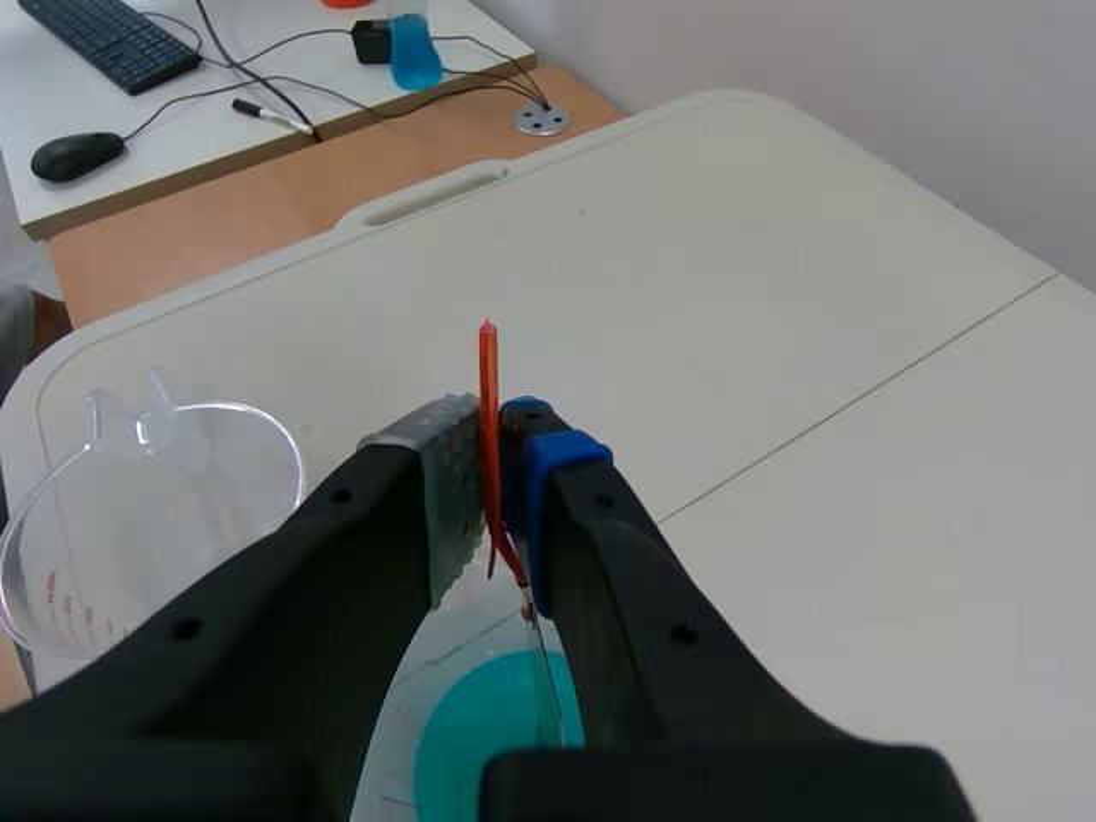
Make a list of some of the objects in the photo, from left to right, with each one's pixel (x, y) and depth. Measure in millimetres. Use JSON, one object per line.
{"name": "black computer mouse", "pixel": [64, 160], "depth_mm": 792}
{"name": "black keyboard", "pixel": [137, 55], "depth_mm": 946}
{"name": "clear plastic measuring cup", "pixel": [153, 500], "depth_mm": 311}
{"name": "small black box", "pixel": [370, 38], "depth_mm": 920}
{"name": "container with teal liquid", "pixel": [415, 62], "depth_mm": 897}
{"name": "container with teal liquid", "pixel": [475, 684], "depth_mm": 232}

